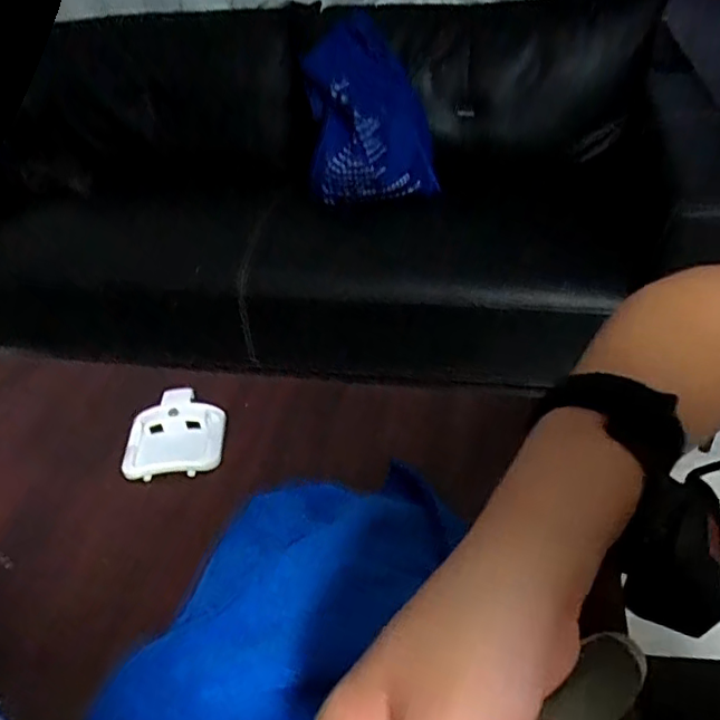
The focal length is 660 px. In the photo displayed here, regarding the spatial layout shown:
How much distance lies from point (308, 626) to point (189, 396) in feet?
0.84

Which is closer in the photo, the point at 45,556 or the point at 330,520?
the point at 330,520

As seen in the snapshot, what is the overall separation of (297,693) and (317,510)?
10.6 centimetres

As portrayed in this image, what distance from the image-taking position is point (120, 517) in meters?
0.45

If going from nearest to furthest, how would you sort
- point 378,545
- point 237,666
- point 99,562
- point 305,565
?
point 237,666 → point 305,565 → point 378,545 → point 99,562

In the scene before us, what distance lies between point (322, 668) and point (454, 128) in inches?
56.54

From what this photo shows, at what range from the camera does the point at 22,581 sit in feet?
1.36

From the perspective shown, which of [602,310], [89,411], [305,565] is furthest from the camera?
[602,310]

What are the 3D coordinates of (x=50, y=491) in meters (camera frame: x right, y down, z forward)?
(-0.221, 0.094, 0.470)

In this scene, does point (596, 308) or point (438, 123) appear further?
point (438, 123)

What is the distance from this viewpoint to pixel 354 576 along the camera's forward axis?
33.9cm

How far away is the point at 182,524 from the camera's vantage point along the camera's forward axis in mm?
444

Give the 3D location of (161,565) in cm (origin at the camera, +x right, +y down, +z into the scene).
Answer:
(-12.7, 13.1, 42.0)

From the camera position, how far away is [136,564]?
0.42 m

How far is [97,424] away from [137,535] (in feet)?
0.38

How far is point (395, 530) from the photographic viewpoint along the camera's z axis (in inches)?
14.97

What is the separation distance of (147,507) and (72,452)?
88 millimetres

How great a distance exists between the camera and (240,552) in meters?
0.35

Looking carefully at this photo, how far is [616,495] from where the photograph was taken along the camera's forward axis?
0.24 metres

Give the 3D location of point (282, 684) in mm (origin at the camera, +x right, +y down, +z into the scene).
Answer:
(-34, 144, 291)

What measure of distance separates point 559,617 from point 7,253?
82.08 inches

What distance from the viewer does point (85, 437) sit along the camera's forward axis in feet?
1.66

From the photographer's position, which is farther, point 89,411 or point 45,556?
point 89,411
